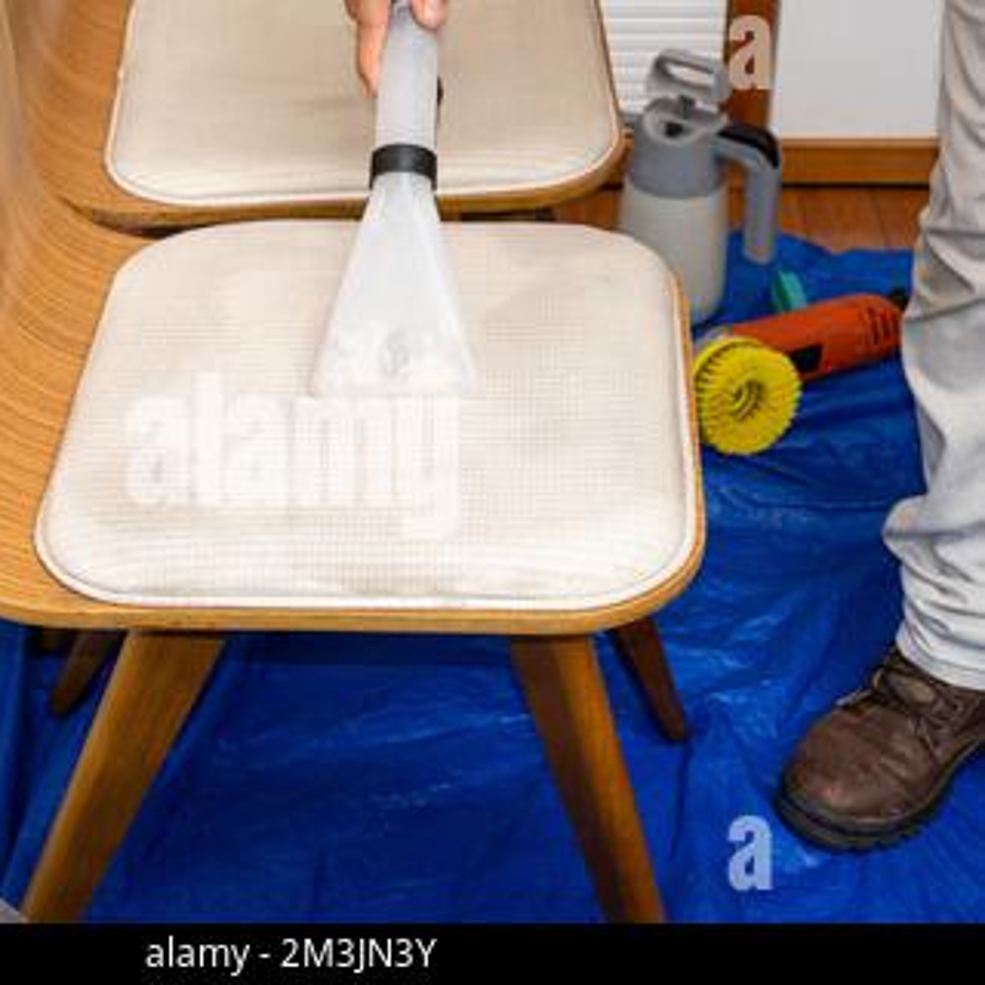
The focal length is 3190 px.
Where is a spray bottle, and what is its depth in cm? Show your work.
Position in the image: (700, 176)
Endpoints: (684, 53), (712, 312)
Span in pixels = √((712 − 684)² + (312 − 53)²) = 261 px
Physical span ≈ 25.8 cm
Depth = focal length × physical span / span in pixels = 3190 × 25.8 / 261 = 315.3 cm
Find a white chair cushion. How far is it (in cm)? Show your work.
Position in the image: (321, 475)
Endpoints: (63, 450), (691, 420)
Span in pixels = √((691 − 63)² + (450 − 420)²) = 629 px
Physical span ≈ 45.7 cm
Depth = focal length × physical span / span in pixels = 3190 × 45.7 / 629 = 231.8 cm
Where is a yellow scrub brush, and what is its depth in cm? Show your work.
Position in the image: (783, 364)
Endpoints: (697, 417), (906, 293)
Span in pixels = √((906 − 697)² + (417 − 293)²) = 243 px
Physical span ≈ 23.1 cm
Depth = focal length × physical span / span in pixels = 3190 × 23.1 / 243 = 303.2 cm
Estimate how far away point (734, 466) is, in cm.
304.9
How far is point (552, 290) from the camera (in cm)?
243.2
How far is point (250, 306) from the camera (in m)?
2.429
